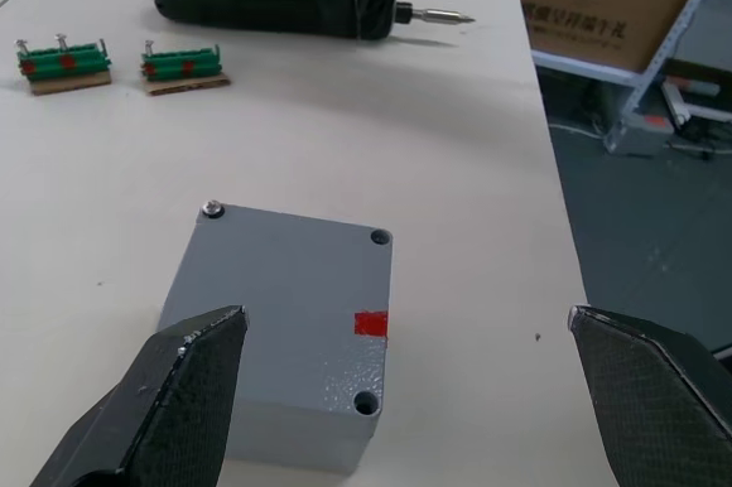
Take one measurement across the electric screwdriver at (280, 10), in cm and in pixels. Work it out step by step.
Real span ≈ 22.0 cm
Edges: (159, 10), (448, 10)
Span in pixels = 448 - 159 = 289 px
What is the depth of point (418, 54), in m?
0.369
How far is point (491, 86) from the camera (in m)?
0.356
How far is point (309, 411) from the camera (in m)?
0.142
